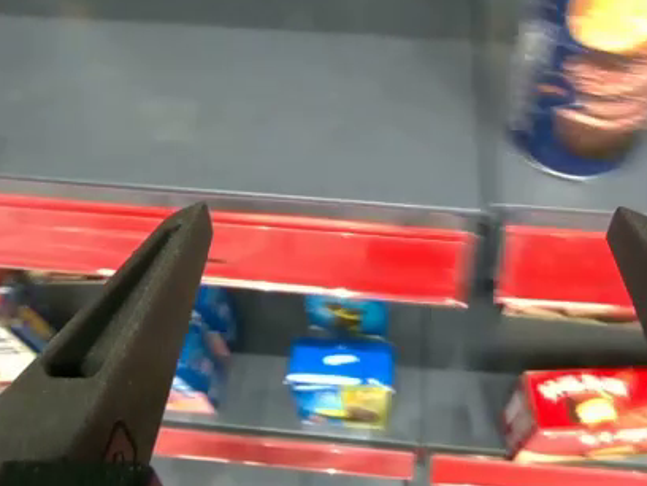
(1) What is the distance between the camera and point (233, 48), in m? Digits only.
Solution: 0.324
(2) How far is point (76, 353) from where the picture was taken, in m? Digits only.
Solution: 0.085
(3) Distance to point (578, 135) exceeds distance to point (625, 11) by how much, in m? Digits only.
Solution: 0.045
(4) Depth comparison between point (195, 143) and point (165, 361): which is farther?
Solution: point (195, 143)
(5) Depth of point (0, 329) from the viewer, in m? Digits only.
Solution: 0.516
